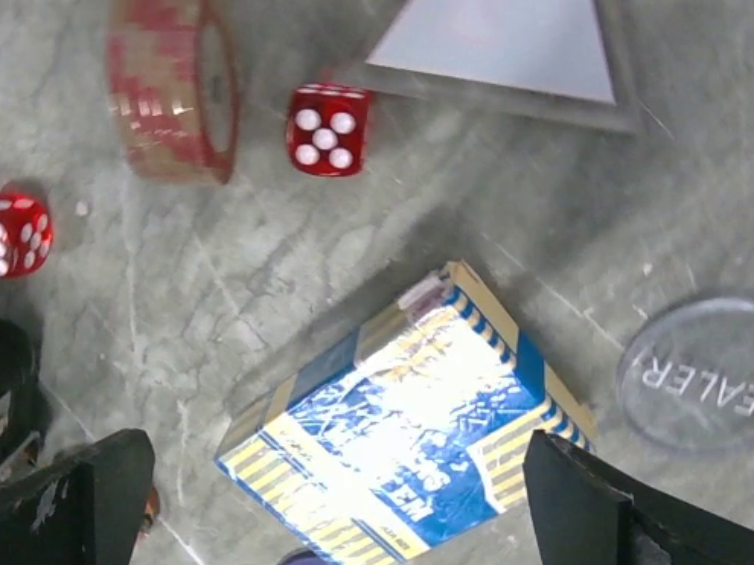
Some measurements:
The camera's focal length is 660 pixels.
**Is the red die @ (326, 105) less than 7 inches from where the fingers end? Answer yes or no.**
Yes

